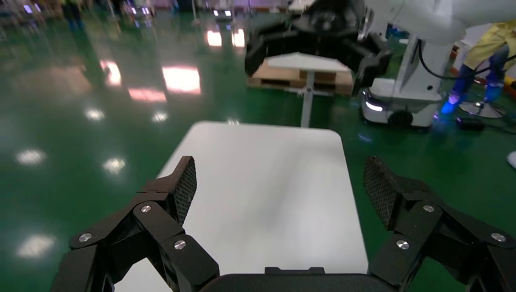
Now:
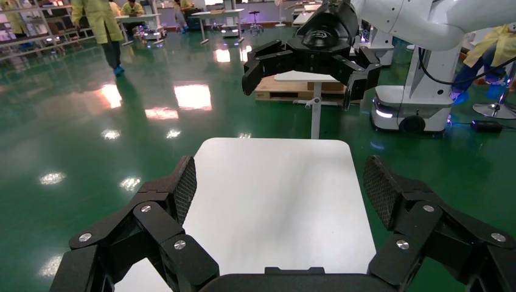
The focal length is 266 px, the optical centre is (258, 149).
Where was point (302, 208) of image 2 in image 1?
[291, 198]
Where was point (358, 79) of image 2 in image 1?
[368, 66]
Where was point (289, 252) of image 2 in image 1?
[278, 241]
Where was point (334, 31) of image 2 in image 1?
[342, 15]
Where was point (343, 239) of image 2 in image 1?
[331, 230]
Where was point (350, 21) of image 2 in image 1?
[357, 5]
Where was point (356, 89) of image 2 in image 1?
[366, 76]
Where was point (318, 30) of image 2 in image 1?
[325, 13]
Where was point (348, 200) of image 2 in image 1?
[338, 191]
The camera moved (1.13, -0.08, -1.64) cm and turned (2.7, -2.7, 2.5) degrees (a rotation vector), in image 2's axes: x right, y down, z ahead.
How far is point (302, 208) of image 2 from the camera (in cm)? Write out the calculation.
Same point in image 1: (291, 198)
Lens distortion: small
Corrected for the turn = (291, 198) rotated by (-2.7, 2.7, -2.5) degrees = (307, 210)
Disparity in x = 307 - 302 = 5 px, too small to triangulate
Depth by eye ≈ 70.2 cm
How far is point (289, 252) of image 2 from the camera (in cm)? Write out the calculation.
Same point in image 1: (278, 241)
Lens distortion: small
Corrected for the turn = (278, 241) rotated by (-2.7, 2.7, -2.5) degrees = (295, 255)
Disparity in x = 295 - 289 = 6 px, too small to triangulate
Depth by eye ≈ 58.9 cm
